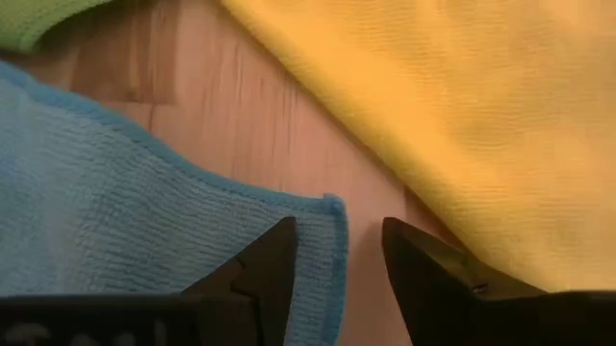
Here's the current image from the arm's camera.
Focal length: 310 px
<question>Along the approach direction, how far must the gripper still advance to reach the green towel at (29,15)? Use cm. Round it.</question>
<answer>2 cm</answer>
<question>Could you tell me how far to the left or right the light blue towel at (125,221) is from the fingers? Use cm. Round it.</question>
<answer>left by 7 cm</answer>
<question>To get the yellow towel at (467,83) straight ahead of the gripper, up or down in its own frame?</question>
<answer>up</answer>
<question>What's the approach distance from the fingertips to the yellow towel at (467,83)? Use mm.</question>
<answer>25 mm</answer>
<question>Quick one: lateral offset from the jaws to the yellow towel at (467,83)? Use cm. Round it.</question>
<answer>right by 5 cm</answer>
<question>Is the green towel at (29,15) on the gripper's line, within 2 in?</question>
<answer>no</answer>
